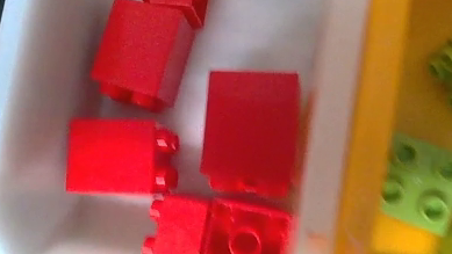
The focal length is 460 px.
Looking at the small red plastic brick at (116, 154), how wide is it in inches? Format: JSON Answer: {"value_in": 1}
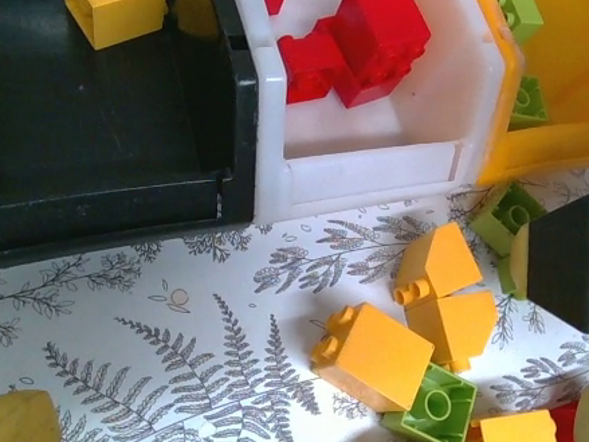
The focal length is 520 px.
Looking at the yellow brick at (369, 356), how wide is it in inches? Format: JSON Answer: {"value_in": 2}
